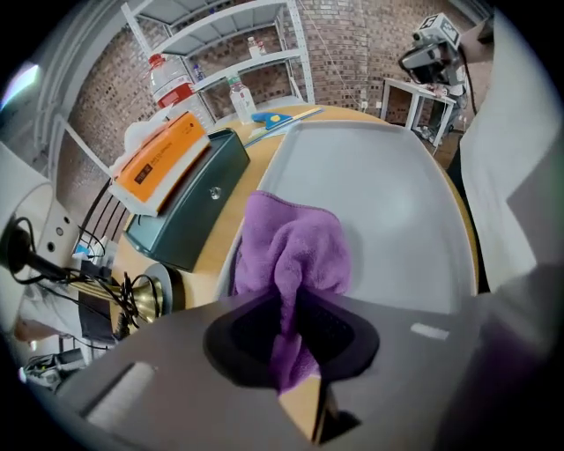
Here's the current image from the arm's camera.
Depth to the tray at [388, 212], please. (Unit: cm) 13.4
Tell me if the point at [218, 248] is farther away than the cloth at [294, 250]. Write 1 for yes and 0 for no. 1
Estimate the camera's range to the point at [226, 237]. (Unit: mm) 184
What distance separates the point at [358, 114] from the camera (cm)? 30.5
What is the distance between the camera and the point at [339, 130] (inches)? 9.3
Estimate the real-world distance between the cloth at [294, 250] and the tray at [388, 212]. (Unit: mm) 124
